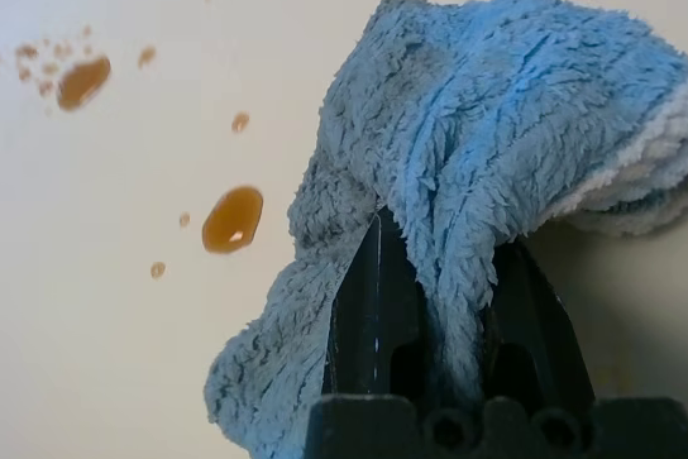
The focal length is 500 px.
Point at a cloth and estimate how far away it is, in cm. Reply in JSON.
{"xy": [495, 118], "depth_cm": 9.9}
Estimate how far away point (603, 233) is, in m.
0.140
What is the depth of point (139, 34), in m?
0.267
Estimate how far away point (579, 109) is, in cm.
9.7
